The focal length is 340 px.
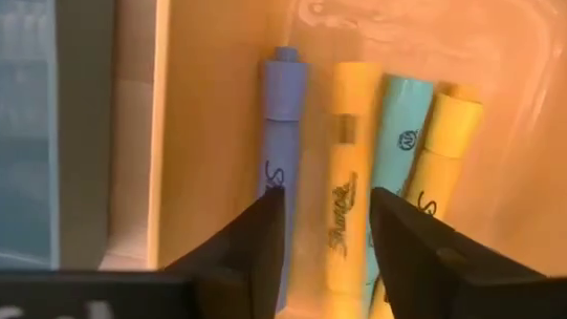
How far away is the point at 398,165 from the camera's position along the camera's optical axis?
0.133 meters

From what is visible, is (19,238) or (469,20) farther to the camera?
(19,238)

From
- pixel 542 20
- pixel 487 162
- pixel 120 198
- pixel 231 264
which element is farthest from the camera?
pixel 120 198

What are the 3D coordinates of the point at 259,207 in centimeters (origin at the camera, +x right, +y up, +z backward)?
(-0.6, -1.2, -8.5)

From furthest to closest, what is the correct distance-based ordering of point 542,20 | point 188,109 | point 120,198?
point 120,198
point 542,20
point 188,109

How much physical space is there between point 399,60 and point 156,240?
115 millimetres

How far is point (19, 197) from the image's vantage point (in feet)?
0.577

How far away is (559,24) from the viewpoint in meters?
0.124

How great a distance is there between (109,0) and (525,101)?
17.4 centimetres

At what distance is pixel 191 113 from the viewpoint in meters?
0.089

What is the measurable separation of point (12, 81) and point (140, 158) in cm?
6.8

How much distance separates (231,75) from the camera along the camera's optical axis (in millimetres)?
108

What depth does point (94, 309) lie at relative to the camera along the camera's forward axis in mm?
35

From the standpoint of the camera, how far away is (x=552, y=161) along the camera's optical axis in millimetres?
130

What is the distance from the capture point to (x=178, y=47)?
0.252ft

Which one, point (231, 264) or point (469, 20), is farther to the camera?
point (469, 20)

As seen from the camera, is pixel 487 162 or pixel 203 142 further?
pixel 487 162

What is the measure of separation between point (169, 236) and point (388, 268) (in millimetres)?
58

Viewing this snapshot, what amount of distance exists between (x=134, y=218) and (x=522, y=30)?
19.6 cm

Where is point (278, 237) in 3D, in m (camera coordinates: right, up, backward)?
(-0.001, -0.019, -0.082)

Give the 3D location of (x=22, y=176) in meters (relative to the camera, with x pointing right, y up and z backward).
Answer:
(-0.131, -0.009, -0.172)

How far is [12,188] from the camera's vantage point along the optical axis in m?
0.175

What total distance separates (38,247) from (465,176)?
0.714ft
